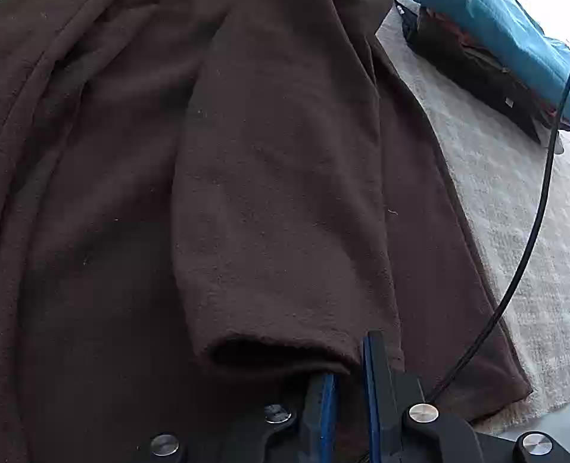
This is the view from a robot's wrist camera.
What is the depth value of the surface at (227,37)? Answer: 6.9 inches.
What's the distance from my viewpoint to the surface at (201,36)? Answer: 7.5 inches.
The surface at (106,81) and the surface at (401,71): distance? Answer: 10.1 inches.
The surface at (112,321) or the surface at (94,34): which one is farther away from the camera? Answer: The surface at (94,34).
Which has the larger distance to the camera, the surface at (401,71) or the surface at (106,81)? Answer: The surface at (401,71).
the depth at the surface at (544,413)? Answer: 6.9 inches.
